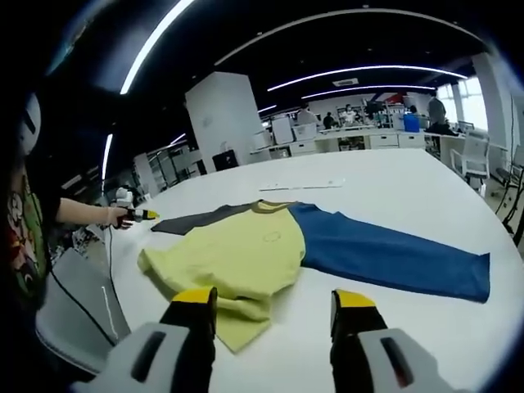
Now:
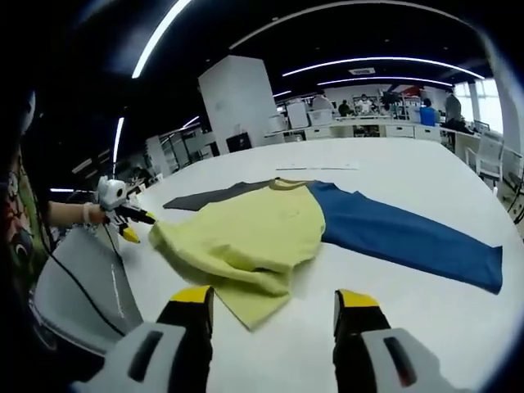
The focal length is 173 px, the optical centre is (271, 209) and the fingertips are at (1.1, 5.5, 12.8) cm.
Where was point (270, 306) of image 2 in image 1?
[253, 331]
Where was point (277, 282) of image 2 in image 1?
[257, 309]
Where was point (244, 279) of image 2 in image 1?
[227, 307]
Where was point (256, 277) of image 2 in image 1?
[238, 304]
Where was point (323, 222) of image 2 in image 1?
[303, 246]
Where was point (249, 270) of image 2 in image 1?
[230, 298]
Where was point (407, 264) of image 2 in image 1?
[388, 284]
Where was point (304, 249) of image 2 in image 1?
[284, 275]
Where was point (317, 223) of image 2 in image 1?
[297, 247]
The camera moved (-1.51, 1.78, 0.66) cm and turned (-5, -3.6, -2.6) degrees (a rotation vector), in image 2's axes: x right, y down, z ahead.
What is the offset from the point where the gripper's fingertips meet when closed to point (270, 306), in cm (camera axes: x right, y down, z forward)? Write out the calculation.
In image 1: (253, 331)
Lens distortion: too large to triangulate
Depth ~ 16.0 cm
Right of the camera ~ -0.1 cm
Down from the camera ~ 10.1 cm
Offset = (right, down, depth) - fingertips = (-0.1, 10.1, 16.0) - (1.1, 5.5, 12.8) = (-1.2, 4.6, 3.2) cm
Would closing now pinch that exact spot? no
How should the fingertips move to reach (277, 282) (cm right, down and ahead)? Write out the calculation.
In image 1: (257, 309)
Lens distortion: too large to triangulate
Depth ~ 17.4 cm
Right of the camera ~ 0.6 cm
Down from the camera ~ 7.9 cm
Offset = (right, down, depth) - fingertips = (0.6, 7.9, 17.4) - (1.1, 5.5, 12.8) = (-0.5, 2.4, 4.6) cm
Would closing now pinch that exact spot? no
